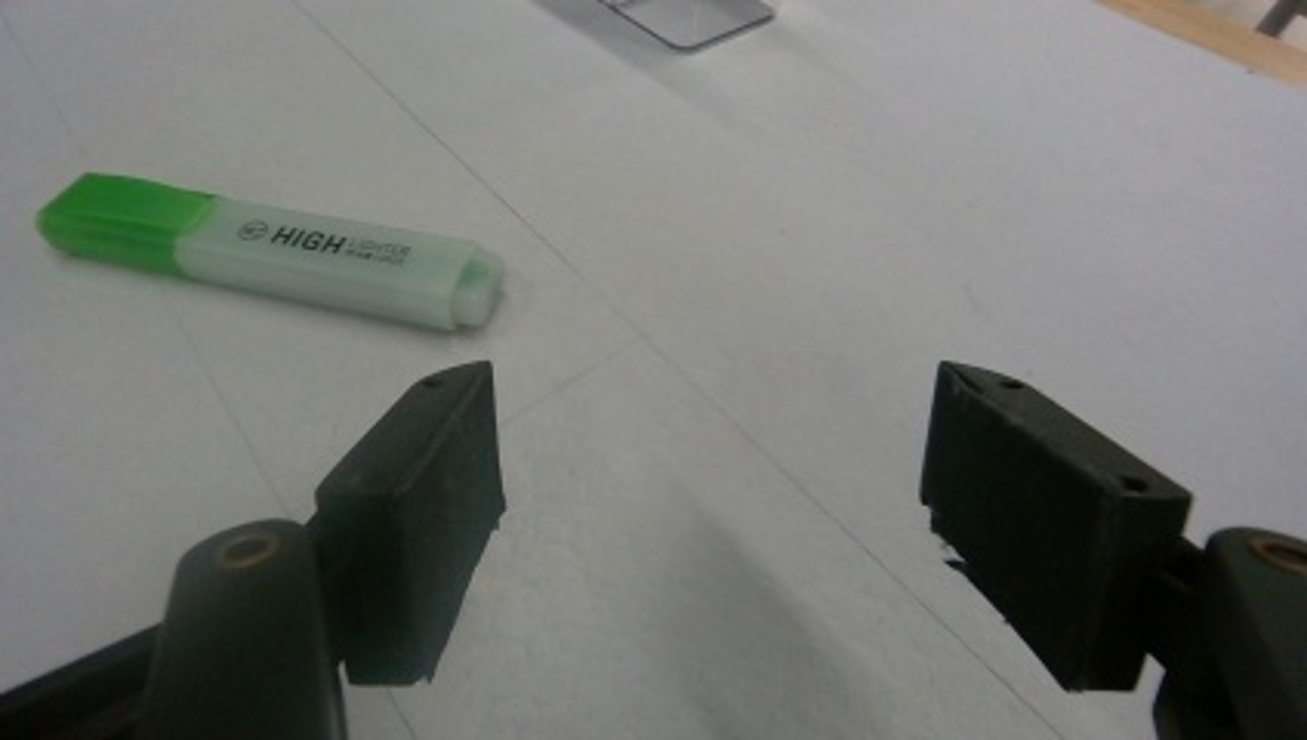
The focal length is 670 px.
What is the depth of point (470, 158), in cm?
21.6
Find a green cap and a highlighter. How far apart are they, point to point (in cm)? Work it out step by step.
Green cap: pixel (115, 220), depth ≈ 17.0 cm
Highlighter: pixel (405, 275), depth ≈ 16.5 cm
Difference in the image plane ≈ 7.8 cm
Depth difference = 17.0 - 16.5 = 0.5 cm
Distance = sqrt(difference in the image plane^2 + depth difference^2) = sqrt(7.8^2 + 0.5^2) = 7.8 cm
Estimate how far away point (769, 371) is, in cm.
17.4
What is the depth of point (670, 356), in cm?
17.4
